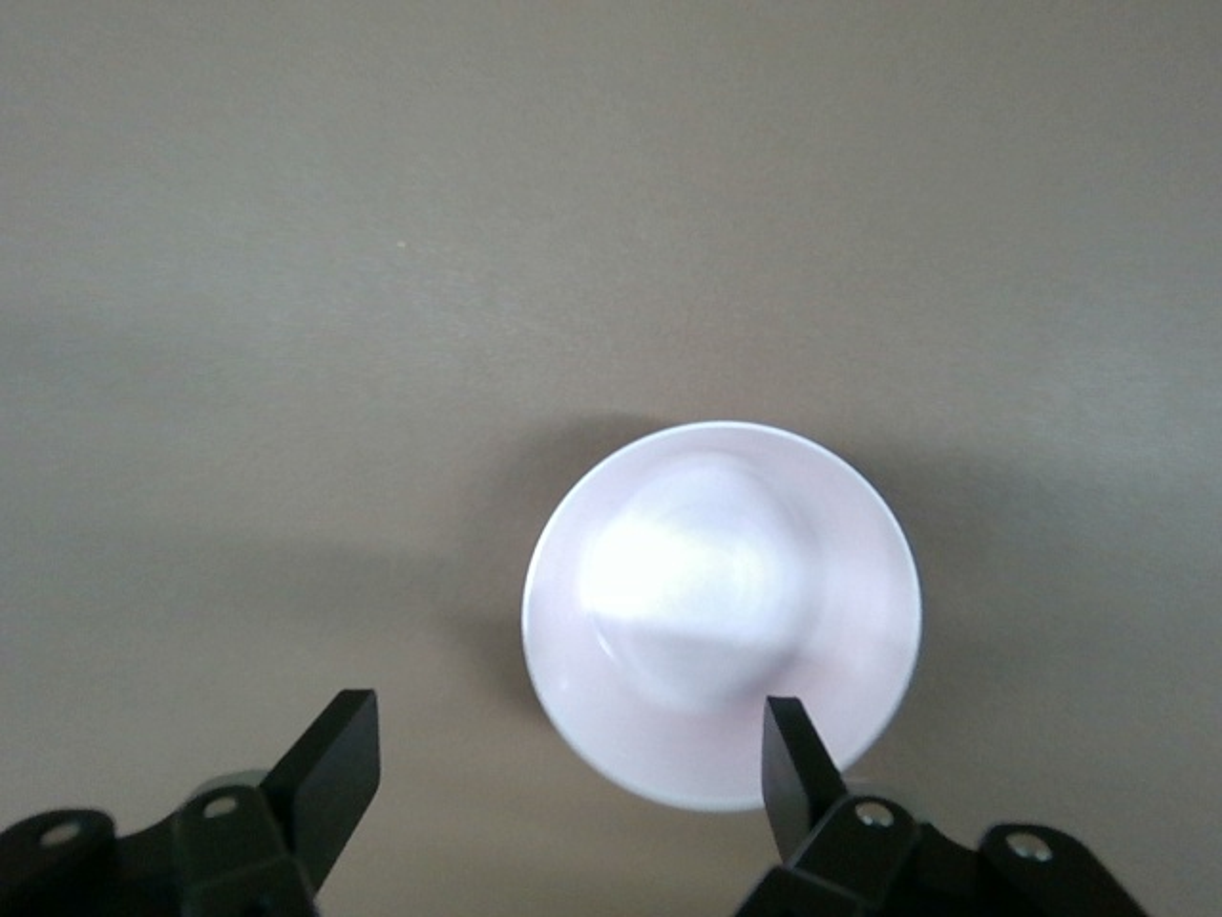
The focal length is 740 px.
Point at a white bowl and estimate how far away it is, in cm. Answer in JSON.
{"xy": [722, 568], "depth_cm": 25.8}
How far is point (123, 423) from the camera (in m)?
0.258
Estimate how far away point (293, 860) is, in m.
0.089
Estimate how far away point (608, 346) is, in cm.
25.5
